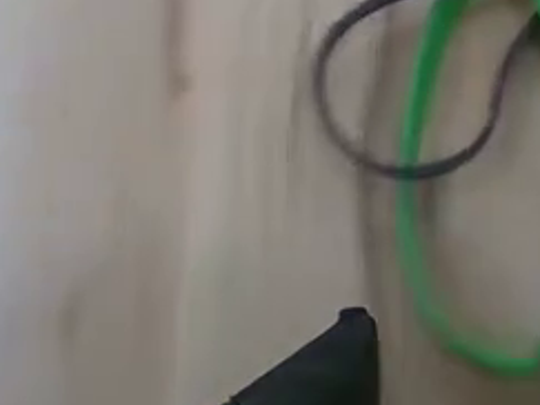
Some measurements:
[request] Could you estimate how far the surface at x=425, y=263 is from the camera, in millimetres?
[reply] roughly 123 millimetres
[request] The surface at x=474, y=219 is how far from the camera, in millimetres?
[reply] roughly 123 millimetres
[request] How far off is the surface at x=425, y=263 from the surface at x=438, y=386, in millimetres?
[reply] roughly 21 millimetres
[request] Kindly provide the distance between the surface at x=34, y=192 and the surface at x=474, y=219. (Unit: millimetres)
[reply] roughly 80 millimetres
